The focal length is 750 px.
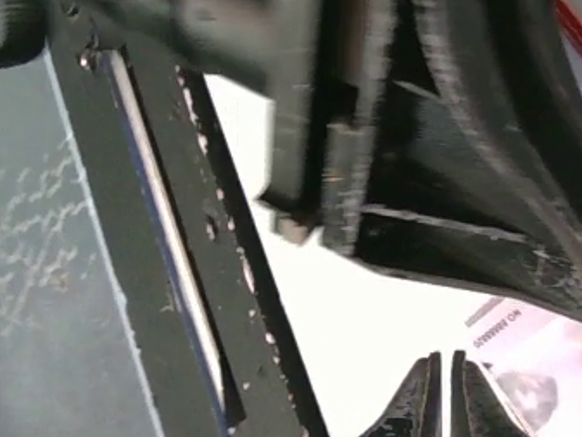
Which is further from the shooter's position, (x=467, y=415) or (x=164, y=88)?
(x=164, y=88)

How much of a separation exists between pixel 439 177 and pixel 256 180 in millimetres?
195

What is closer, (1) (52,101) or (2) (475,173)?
(2) (475,173)

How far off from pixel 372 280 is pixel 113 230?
217mm

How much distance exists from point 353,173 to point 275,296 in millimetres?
194

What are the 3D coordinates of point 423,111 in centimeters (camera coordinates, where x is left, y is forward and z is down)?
(-3.3, 18.4, -2.6)

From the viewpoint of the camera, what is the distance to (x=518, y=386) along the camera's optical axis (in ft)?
0.818

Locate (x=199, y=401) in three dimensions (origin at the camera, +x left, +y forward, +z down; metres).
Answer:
(0.048, 0.418, 0.100)

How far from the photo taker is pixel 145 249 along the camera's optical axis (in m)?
0.457

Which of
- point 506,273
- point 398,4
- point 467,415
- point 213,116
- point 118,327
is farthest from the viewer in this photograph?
point 118,327

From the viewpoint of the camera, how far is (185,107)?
42.7 centimetres

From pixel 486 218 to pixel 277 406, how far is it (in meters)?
0.207

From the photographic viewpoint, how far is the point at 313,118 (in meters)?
0.188

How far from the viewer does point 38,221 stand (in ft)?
1.872

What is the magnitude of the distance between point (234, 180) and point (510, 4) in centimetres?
23.2

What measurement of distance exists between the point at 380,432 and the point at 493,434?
0.61 inches

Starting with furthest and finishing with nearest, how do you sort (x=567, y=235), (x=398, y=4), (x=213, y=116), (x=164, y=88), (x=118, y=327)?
(x=118, y=327), (x=164, y=88), (x=213, y=116), (x=567, y=235), (x=398, y=4)

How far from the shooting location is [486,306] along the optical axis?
0.840 ft

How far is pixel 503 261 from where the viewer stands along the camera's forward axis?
20.5 centimetres

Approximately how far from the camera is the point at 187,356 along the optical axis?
42.5cm

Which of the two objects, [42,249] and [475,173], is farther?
[42,249]

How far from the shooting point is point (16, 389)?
615mm

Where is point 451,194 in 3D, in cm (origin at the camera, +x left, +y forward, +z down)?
(-4.3, 19.7, -0.7)
